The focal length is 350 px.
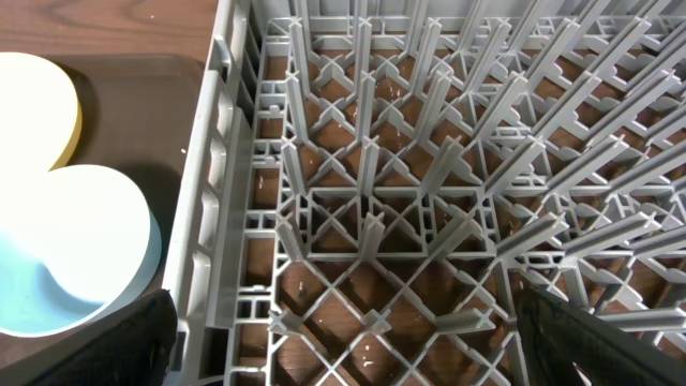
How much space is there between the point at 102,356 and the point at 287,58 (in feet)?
1.113

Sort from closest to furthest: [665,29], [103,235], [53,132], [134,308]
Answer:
1. [134,308]
2. [103,235]
3. [53,132]
4. [665,29]

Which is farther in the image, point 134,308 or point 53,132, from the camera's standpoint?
point 53,132

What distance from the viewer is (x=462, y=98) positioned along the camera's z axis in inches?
12.86

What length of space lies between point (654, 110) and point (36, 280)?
55.6 cm

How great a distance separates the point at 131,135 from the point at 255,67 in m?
0.135

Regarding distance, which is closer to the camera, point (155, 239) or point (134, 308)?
point (134, 308)

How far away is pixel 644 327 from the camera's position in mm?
198

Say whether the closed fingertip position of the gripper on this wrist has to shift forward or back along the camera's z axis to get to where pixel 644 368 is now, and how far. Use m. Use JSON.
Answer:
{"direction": "back", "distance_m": 0.034}

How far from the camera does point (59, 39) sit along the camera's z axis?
1.246 feet

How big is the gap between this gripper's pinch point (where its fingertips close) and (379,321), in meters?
0.163

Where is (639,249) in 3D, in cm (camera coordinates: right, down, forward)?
(22.9, 4.4, 26.3)

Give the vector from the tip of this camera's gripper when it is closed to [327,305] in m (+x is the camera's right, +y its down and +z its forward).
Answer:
(-0.009, 0.052, 0.172)

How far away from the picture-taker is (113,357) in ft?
0.232

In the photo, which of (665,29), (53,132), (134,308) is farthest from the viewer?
(665,29)

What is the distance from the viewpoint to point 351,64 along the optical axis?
350 millimetres

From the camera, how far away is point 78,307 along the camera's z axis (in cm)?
25.9

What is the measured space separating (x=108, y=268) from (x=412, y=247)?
0.241m

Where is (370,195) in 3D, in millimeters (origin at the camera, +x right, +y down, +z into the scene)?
(25, 4, 287)

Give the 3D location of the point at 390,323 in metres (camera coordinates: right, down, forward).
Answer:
(0.038, 0.099, 0.260)

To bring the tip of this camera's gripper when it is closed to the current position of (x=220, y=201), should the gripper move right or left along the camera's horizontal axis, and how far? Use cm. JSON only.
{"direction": "left", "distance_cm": 8.1}

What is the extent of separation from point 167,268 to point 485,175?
25.0 cm

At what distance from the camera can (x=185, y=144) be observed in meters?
0.323

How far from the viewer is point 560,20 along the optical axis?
368mm

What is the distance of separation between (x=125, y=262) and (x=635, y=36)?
17.56 inches

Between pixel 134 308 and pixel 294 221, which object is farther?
pixel 294 221

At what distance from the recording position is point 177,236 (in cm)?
18.6
